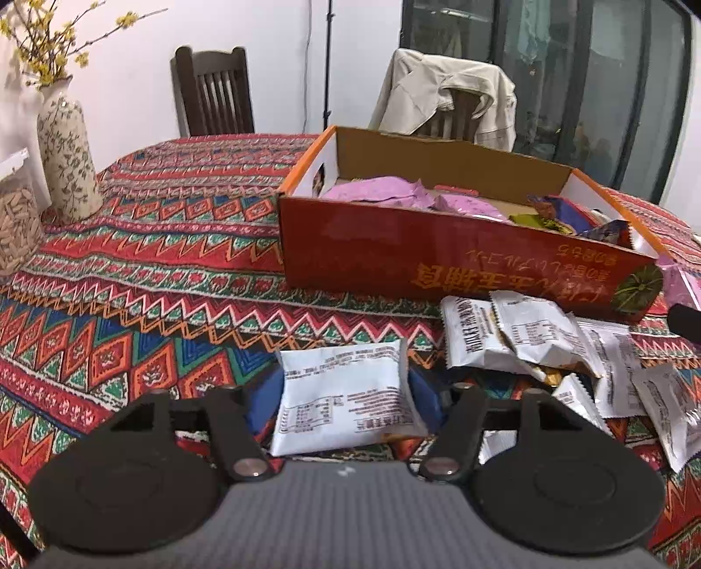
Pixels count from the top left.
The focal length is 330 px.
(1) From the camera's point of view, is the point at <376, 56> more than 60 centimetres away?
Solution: yes
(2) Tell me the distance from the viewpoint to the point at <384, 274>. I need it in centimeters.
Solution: 21.1 centimetres
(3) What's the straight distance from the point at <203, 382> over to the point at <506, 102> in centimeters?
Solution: 131.5 centimetres
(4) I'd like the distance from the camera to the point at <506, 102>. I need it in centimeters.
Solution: 98.4 centimetres
